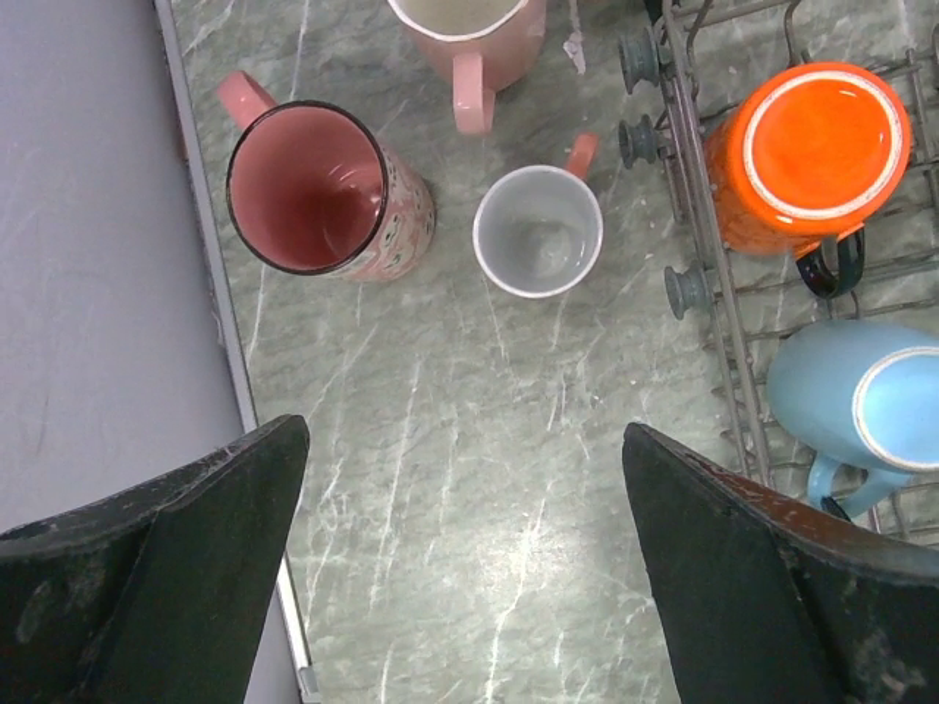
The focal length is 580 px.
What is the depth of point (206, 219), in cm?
43.2
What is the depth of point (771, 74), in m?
0.36
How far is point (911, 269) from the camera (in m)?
0.35
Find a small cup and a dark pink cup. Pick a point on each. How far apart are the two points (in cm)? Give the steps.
Small cup: pixel (539, 233), depth ≈ 37.8 cm
Dark pink cup: pixel (326, 195), depth ≈ 38.8 cm
Offset across the image ≈ 14.5 cm
Depth offset = 38.8 - 37.8 = 1.0 cm
Straight-line distance = √(offset across the image² + depth offset²) = √(14.5² + 1.0²) = 14.5 cm
